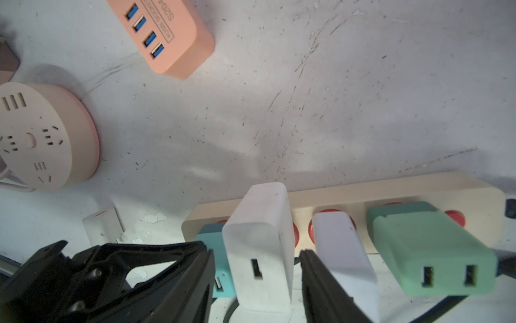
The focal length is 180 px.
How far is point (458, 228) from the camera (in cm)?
9.8
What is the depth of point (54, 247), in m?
0.13
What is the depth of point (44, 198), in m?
0.25
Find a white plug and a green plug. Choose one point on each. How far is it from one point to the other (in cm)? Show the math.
White plug: at (258, 229), depth ≈ 9.7 cm
Green plug: at (438, 260), depth ≈ 8.8 cm
Offset in the image plane ≈ 8.8 cm
Depth offset = 9.7 - 8.8 = 0.9 cm
Distance = sqrt(offset in the image plane^2 + depth offset^2) = sqrt(8.8^2 + 0.9^2) = 8.8 cm
